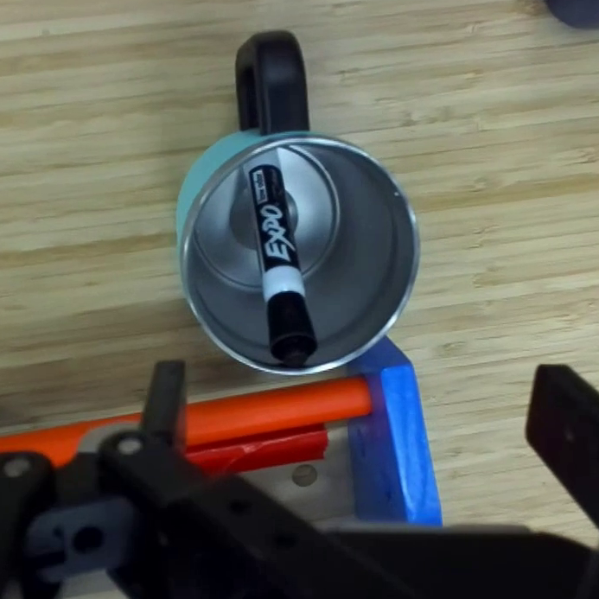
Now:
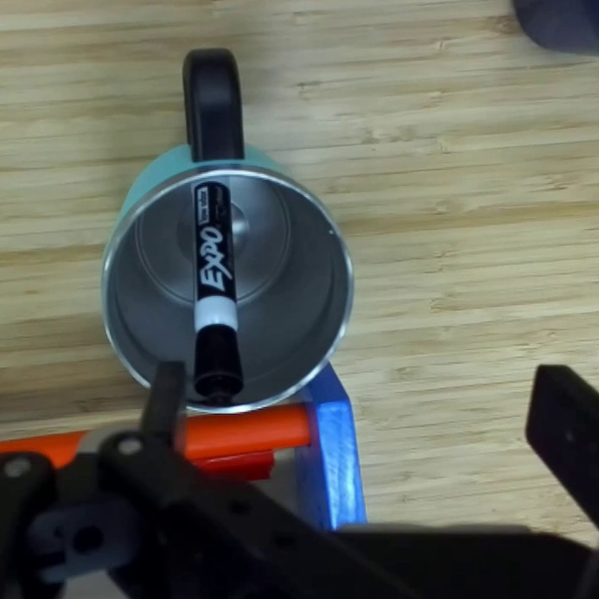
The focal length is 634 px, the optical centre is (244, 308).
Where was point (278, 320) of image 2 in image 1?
[336, 292]
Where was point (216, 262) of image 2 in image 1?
[279, 236]
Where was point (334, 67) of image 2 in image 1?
[373, 54]
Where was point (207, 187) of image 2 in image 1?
[262, 170]
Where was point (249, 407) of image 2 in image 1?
[321, 369]
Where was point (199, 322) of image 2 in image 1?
[268, 291]
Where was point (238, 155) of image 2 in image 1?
[305, 127]
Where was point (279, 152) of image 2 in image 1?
hidden
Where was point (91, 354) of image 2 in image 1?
[148, 343]
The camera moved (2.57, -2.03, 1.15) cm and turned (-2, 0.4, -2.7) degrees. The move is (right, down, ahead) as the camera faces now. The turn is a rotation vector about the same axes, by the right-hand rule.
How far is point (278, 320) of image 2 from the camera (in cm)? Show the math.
Same point in image 1: (336, 292)
Lens distortion: small
Without the rotation = (336, 292) rotated by (2, -0.4, 2.7) degrees = (333, 274)
Parallax in x = 333 - 278 = 55 px
Pixels from centre = 333 - 244 = 89 px
Depth = (focal length * move right - pixels from centre * move ahead) / parallax = (634 * 2.57 - 89 * 1.15) / 55 = (1629.38 - 102.35) / 55 = 1527.03 / 55 = 27.8 cm
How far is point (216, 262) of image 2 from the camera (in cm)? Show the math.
Same point in image 1: (279, 236)
Lens distortion: small
Without the rotation = (279, 236) rotated by (2, -0.4, 2.7) degrees = (279, 215)
Parallax in x = 279 - 216 = 63 px
Pixels from centre = 279 - 244 = 35 px
Depth = (focal length * move right - pixels from centre * move ahead) / parallax = (634 * 2.57 - 35 * 1.15) / 63 = (1629.38 - 40.25) / 63 = 1589.13 / 63 = 25.2 cm
